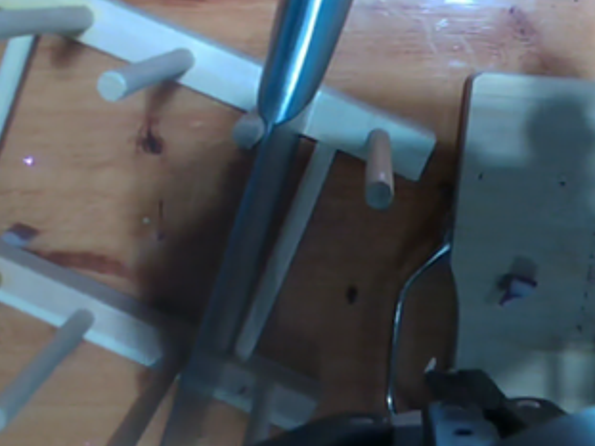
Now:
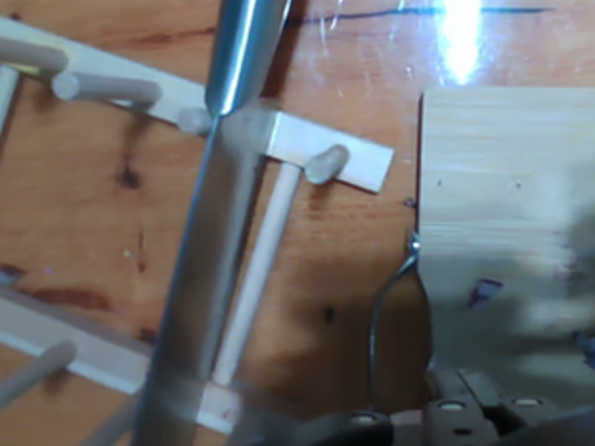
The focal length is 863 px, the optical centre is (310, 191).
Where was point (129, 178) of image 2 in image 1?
[151, 143]
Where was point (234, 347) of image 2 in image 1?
[255, 324]
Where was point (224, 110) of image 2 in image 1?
[278, 118]
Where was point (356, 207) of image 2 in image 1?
hidden
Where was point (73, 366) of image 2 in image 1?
[89, 335]
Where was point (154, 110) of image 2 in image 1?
[183, 78]
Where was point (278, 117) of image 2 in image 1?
[316, 94]
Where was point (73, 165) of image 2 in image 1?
[92, 125]
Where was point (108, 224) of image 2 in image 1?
[127, 189]
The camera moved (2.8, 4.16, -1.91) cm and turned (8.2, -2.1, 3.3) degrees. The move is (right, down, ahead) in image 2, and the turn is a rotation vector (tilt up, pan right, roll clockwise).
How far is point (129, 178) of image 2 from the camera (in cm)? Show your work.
Match in image 1: (151, 143)
Lens distortion: small
Without the rotation = (151, 143) rotated by (-8.2, 2.1, -3.3) degrees = (184, 275)
Shift in y = 275 − 178 = 97 px
Pixels from centre = 275 − 191 = 84 px
Depth = (focal length × move down − pixels from centre × move ahead) / shift = (863 × 4.16 − 84 × (-1.91)) / 97 = (3590.08 − (-160.44)) / 97 = 3750.52 / 97 = 38.7 cm
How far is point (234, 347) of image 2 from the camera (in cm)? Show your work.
Match in image 1: (255, 324)
Lens distortion: small
Without the rotation = (255, 324) rotated by (-8.2, 2.1, -3.3) degrees = (297, 456)
Shift in y = 456 − 347 = 109 px
Pixels from centre = 456 − 191 = 265 px
Depth = (focal length × move down − pixels from centre × move ahead) / shift = (863 × 4.16 − 265 × (-1.91)) / 109 = (3590.08 − (-506.15)) / 109 = 4096.23 / 109 = 37.6 cm
